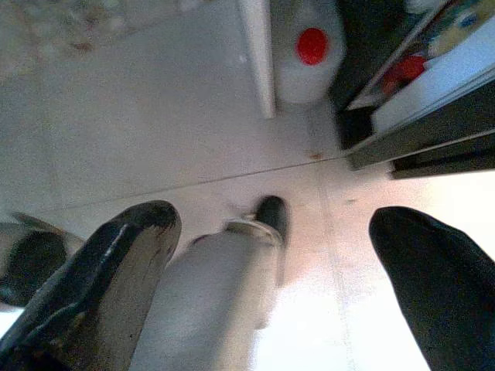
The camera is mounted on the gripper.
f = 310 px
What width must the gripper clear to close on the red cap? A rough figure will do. 4 centimetres
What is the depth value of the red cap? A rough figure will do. 40 centimetres
